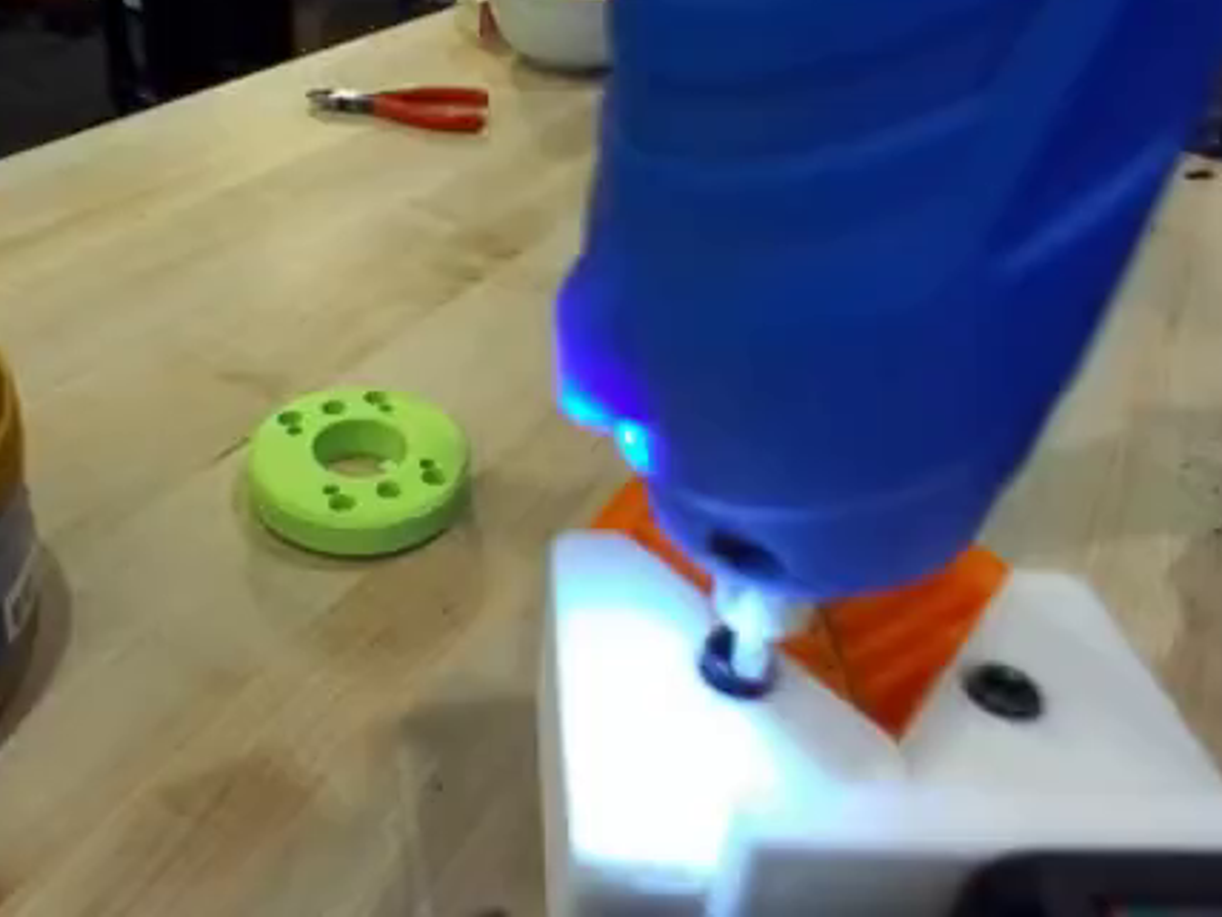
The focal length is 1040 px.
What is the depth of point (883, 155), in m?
0.083
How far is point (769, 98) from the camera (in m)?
0.085
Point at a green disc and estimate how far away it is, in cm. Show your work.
Location: (355, 449)
Edges: (249, 472), (466, 472)
Apparent span = 466 - 249 = 217 px
Real span ~ 8.4 cm
Depth = focal length * real span / apparent span = 1040 * 8.4 / 217 = 40.3 cm
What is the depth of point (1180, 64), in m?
0.082
